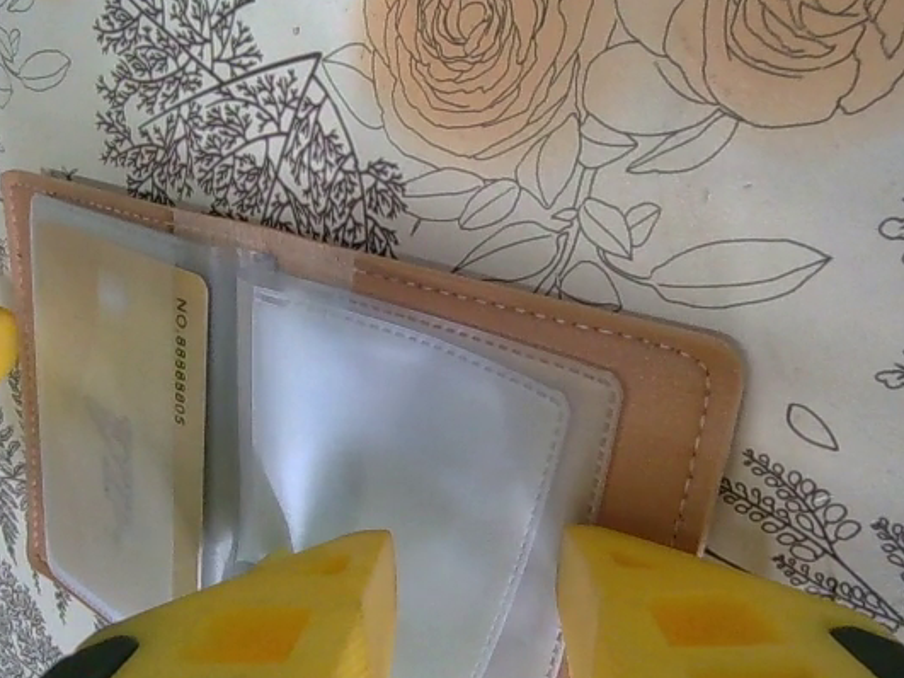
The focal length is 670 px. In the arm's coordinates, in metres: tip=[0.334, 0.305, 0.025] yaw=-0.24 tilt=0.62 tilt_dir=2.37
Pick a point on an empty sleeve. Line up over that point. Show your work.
Empty sleeve: at (417, 462)
Going straight down, the gripper lands at: (509, 536)
Offset right in the image ≈ -0.016 m
Offset up in the image ≈ 0.010 m
Image right, in the arm's axes = (cos(yaw), sin(yaw)) = (cos(-0.24), sin(-0.24)) = (0.971, -0.238)
Image up, in the arm's axes = (-sin(yaw), cos(yaw)) = (0.238, 0.971)
Move = offset right · image right + offset up · image up = -0.016 · (0.971, -0.238) + 0.010 · (0.238, 0.971) = (-0.013, 0.014) m
New position = tip + move = (0.334, 0.305) + (-0.013, 0.014) = (0.321, 0.319) m
Length of the move = √((-0.013)² + 0.014²) = 0.019 m
Lined up to begin with (within 0.02 m)? 0.019 < 0.02, so yes
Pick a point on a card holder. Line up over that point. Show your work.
Card holder: at (673, 411)
Going straight down, the gripper lands at: (509, 536)
Offset right in the image ≈ 0.023 m
Offset up in the image ≈ 0.023 m
Image right, in the arm's axes = (cos(yaw), sin(yaw)) = (cos(-0.24), sin(-0.24)) = (0.971, -0.238)
Image up, in the arm's axes = (-sin(yaw), cos(yaw)) = (0.238, 0.971)
Move = offset right · image right + offset up · image up = 0.023 · (0.971, -0.238) + 0.023 · (0.238, 0.971) = (0.028, 0.017) m
New position = tip + move = (0.334, 0.305) + (0.028, 0.017) = (0.362, 0.322) m
Length of the move = √(0.028² + 0.017²) = 0.033 m
Lined up to begin with (within 0.02 m)? 0.033 ≥ 0.02, so no
